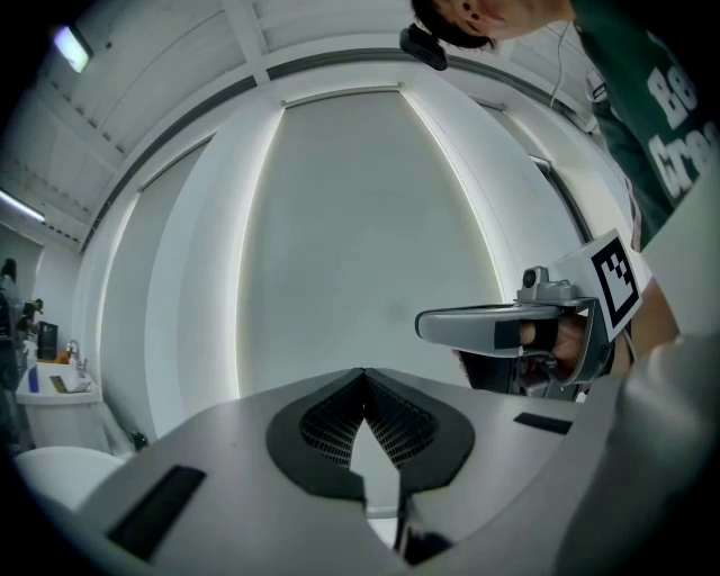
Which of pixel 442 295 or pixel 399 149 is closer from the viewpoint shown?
pixel 442 295

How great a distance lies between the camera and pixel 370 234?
16.94 inches

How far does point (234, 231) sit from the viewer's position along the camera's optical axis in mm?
435

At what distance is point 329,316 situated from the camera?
397mm

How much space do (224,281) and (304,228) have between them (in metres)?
0.271

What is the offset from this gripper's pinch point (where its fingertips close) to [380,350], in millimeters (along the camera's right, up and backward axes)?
(38, -85, -260)

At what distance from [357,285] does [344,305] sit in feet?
0.186

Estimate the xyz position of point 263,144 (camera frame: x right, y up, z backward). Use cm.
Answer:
(-41.9, 62.8, -54.1)

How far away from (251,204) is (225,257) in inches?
8.80

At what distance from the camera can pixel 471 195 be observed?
40.7 centimetres

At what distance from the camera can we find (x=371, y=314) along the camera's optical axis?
387mm

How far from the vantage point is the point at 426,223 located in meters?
0.420

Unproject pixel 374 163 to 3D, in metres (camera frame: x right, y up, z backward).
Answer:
(0.045, 0.421, -0.491)

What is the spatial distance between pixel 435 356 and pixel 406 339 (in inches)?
3.14

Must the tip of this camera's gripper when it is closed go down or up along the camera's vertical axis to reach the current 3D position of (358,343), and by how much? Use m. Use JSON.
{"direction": "down", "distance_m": 0.071}

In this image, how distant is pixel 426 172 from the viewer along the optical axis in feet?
1.514

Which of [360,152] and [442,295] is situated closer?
[442,295]

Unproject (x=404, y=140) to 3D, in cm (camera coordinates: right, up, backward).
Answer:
(16.6, 56.9, -51.1)

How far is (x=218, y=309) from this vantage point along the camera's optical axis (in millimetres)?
368

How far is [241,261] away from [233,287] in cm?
8.2

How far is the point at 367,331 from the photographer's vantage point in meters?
0.380

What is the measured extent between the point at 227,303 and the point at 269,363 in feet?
0.670

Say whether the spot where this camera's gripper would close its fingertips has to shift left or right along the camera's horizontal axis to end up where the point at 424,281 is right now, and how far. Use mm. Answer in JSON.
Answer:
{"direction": "right", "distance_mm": 143}

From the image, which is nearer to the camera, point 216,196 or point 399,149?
point 216,196

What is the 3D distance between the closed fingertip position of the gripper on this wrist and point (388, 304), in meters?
0.282
